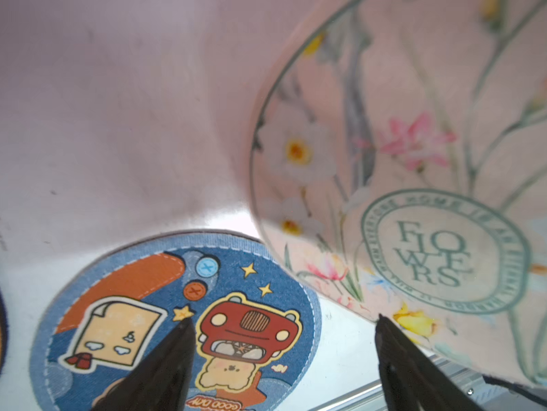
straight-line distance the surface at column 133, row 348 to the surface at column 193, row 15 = 175 mm
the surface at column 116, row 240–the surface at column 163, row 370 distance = 77 mm
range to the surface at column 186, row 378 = 90 mm
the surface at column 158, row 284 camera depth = 137 mm
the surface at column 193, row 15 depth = 100 mm
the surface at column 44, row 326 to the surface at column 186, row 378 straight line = 99 mm
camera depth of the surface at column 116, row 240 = 125 mm
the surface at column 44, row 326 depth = 129 mm
